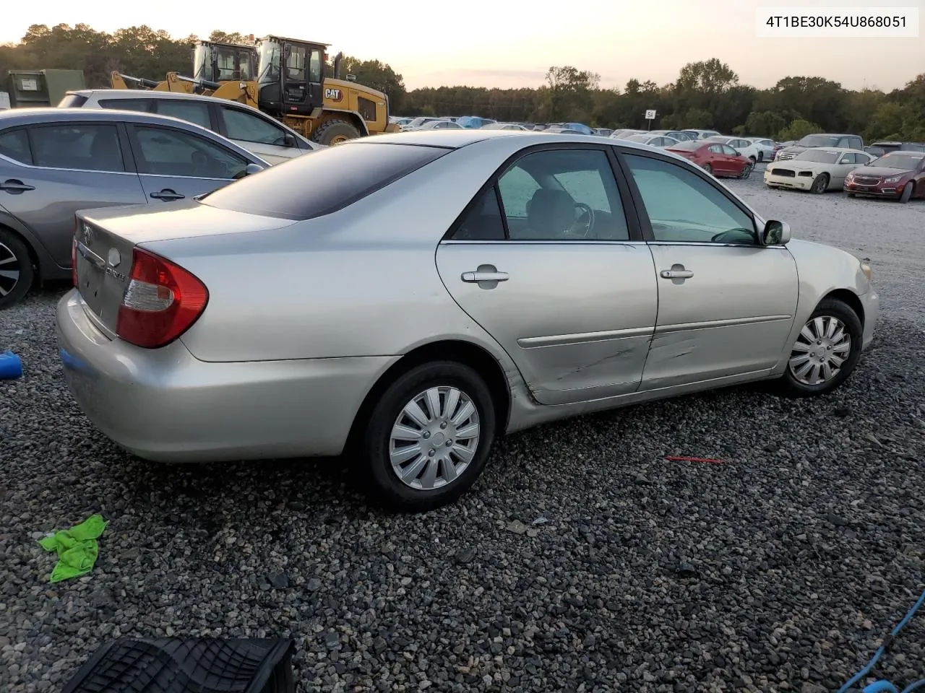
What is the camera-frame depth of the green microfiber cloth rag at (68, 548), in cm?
278.9
